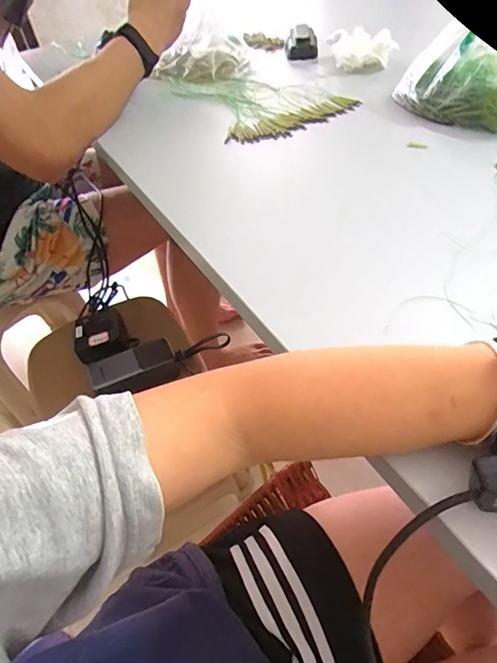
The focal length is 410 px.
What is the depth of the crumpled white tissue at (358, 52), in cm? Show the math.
Edge pixels: (331, 52), (398, 45)
True size ≈ 10.6 cm
Apparent size = √((398 − 331)² + (52 − 45)²) = 67 px
Distance = focal length × true size ÷ apparent size = 410 × 10.6 ÷ 67 = 64.9 cm
